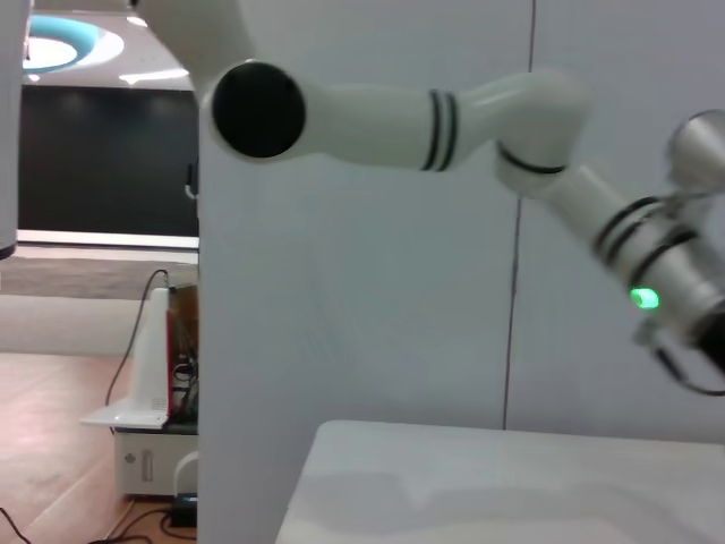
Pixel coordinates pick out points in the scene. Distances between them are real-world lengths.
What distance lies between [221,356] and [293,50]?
0.35m

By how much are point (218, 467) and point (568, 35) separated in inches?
24.71

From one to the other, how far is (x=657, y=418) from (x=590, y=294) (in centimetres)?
17.0

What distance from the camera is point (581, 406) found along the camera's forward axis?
80.4cm

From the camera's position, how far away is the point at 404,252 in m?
0.78

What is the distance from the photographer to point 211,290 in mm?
782

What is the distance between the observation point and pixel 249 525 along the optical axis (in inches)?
32.53

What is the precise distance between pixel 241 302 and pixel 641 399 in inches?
18.78

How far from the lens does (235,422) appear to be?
0.81 m

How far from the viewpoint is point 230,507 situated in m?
0.82

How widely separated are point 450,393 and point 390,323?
110mm

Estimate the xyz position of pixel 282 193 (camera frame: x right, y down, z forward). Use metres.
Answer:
(-0.098, -0.090, 0.765)

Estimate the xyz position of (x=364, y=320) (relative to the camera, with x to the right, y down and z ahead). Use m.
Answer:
(-0.007, 0.054, 0.788)

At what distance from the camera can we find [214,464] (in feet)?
2.67

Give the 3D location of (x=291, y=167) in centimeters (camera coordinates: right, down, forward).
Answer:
(-8.7, -11.8, 75.9)

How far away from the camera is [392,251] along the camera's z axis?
77.5 cm

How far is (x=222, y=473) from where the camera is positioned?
817mm

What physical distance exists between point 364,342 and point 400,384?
0.216 ft
